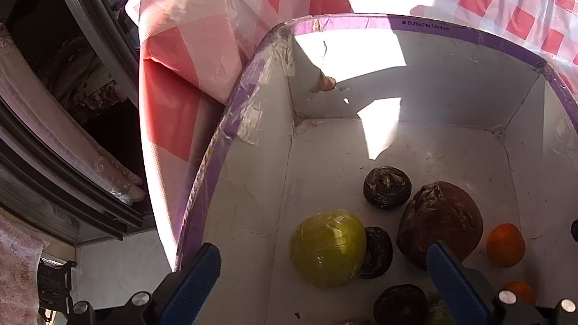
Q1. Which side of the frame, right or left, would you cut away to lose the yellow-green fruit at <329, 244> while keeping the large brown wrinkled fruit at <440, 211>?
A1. Left.

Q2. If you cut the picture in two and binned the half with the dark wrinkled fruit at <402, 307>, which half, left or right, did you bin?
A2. Right.

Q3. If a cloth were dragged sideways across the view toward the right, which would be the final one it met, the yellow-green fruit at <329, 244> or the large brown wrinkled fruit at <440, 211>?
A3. The large brown wrinkled fruit.

